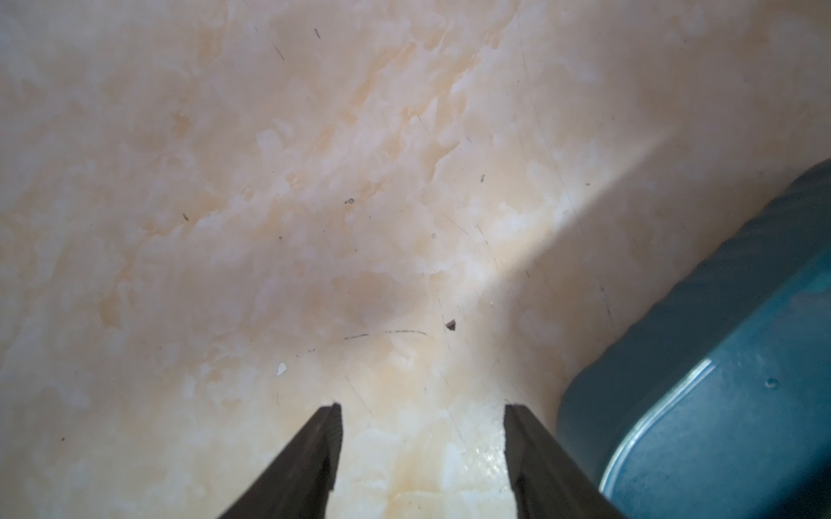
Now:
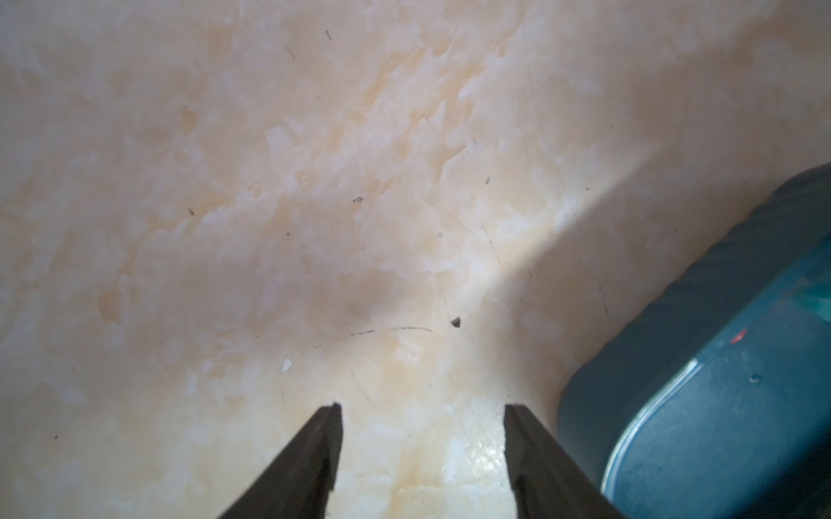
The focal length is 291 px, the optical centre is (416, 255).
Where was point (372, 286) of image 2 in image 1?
[365, 289]
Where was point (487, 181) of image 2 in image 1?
[482, 178]
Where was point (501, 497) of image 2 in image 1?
[500, 503]
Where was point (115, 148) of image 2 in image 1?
[111, 155]
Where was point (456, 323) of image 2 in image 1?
[451, 326]
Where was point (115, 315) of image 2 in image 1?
[115, 321]
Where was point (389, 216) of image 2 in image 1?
[381, 217]
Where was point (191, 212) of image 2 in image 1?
[185, 217]
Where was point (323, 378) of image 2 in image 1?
[317, 382]
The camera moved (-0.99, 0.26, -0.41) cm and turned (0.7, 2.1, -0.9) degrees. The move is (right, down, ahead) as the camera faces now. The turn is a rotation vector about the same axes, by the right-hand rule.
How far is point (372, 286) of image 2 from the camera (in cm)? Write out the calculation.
Same point in image 1: (365, 289)
Lens distortion: small
Corrected for the turn = (365, 289) rotated by (-0.7, -2.1, 0.9) degrees = (353, 292)
Parallax in x = 353 − 372 = -19 px
Pixels from centre = 353 − 416 = -63 px
Depth = (focal length × move right − pixels from centre × move ahead) / parallax = (291 × (-0.99) − (-63) × (-0.41)) / (-19) = (-288.09 − 25.83) / (-19) = -313.92 / (-19) = 16.5 cm
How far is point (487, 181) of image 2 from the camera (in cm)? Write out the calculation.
Same point in image 1: (482, 178)
Lens distortion: small
Corrected for the turn = (482, 178) rotated by (-0.7, -2.1, 0.9) degrees = (472, 183)
Parallax in x = 472 − 487 = -15 px
Pixels from centre = 472 − 416 = 56 px
Depth = (focal length × move right − pixels from centre × move ahead) / parallax = (291 × (-0.99) − 56 × (-0.41)) / (-15) = (-288.09 − (-22.96)) / (-15) = -265.13 / (-15) = 17.7 cm
